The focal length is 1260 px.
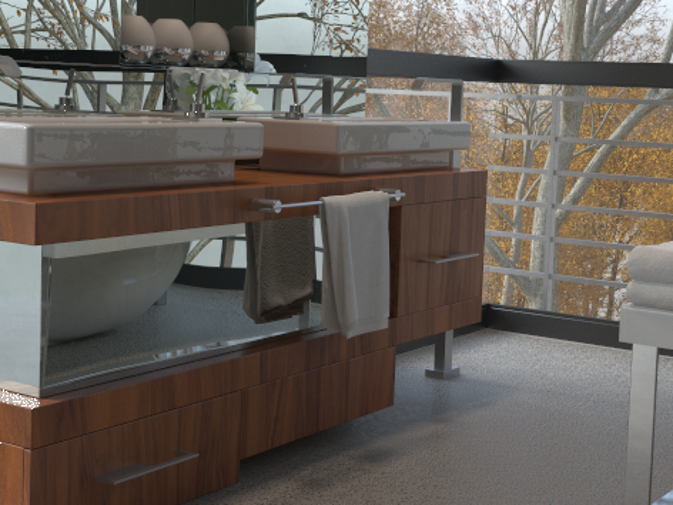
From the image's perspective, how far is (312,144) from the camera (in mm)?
3401

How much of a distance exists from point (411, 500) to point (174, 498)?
21.5 inches

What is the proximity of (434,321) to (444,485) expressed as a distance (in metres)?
0.77

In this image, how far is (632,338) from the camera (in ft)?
8.98

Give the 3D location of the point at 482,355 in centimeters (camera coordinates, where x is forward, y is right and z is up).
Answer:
(459, 53, -37)

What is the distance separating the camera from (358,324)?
3262 mm

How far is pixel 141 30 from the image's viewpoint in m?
3.33

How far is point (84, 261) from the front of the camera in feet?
8.63

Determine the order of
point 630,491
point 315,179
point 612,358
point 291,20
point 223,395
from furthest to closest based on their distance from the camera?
1. point 612,358
2. point 291,20
3. point 315,179
4. point 223,395
5. point 630,491

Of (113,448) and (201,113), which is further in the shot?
(201,113)

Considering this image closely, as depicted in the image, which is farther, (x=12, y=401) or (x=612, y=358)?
(x=612, y=358)

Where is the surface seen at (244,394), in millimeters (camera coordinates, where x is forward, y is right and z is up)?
(3042, -218, -336)

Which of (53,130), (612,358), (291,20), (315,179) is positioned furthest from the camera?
(612,358)

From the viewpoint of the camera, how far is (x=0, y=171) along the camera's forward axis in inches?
103

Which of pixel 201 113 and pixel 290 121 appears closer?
pixel 201 113

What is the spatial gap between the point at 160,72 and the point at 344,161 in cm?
56

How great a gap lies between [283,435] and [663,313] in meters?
1.02

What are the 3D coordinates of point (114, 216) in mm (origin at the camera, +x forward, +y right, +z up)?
(2617, -456, 76)

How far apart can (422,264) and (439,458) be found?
0.62 m

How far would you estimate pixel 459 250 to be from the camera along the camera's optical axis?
385 centimetres

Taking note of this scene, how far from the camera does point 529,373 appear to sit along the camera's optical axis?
14.2 feet

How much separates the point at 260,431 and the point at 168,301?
1.48 feet

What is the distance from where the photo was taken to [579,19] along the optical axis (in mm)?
16910
